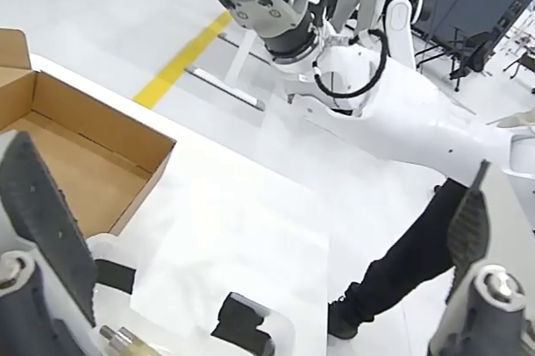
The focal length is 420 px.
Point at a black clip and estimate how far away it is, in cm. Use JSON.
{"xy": [246, 331], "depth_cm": 38.2}
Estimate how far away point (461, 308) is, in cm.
8.1
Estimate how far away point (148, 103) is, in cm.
190.7
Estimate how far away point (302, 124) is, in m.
2.45
